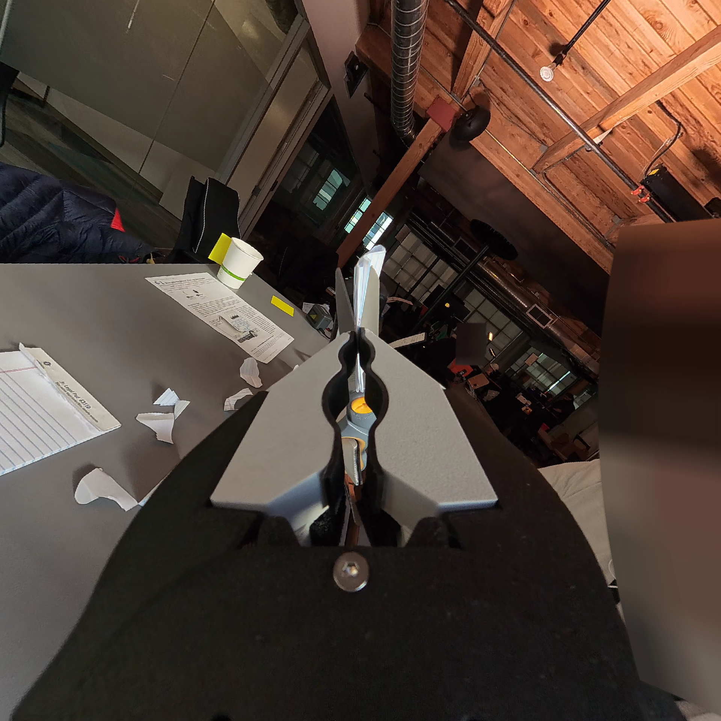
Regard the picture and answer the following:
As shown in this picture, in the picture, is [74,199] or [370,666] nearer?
[370,666]

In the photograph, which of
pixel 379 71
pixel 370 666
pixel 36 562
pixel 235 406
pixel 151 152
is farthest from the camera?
pixel 379 71

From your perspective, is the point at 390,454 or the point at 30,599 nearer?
the point at 390,454

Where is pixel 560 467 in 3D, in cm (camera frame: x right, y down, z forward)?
(29.4, 15.8, 44.4)

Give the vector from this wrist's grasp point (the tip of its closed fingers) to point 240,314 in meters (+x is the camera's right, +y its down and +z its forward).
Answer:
(-0.291, -0.099, 0.585)

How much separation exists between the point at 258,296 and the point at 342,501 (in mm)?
702

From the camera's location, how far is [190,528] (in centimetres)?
6.0

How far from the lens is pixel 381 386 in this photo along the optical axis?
0.10 meters

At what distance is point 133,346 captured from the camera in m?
0.43

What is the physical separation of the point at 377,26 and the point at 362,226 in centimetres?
205.4

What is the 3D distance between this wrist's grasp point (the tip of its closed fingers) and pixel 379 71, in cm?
481.4

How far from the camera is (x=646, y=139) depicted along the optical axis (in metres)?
2.59

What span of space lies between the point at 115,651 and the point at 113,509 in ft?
1.02

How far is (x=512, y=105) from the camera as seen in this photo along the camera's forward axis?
3368mm

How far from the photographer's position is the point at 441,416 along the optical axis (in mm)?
86

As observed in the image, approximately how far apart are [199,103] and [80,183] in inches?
57.20

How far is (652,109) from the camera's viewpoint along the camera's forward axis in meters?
2.35

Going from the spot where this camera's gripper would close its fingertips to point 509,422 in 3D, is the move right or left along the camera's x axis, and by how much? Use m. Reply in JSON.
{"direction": "right", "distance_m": 2.031}

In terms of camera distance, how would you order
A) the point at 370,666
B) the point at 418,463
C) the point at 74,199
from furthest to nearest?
1. the point at 74,199
2. the point at 418,463
3. the point at 370,666

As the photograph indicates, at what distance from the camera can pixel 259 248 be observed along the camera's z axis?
4.67 m

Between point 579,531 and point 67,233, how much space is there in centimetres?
104.4

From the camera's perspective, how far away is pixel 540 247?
3918mm

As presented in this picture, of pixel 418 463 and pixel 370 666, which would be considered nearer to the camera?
pixel 370 666

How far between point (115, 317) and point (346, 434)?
435 millimetres

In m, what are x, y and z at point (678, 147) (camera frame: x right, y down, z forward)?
(2.582, -1.729, 2.454)

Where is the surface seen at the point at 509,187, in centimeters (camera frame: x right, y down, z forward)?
(184.5, -213.7, 373.8)

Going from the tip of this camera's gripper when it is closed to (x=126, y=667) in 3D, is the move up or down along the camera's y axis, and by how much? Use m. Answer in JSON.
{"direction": "down", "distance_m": 0.056}
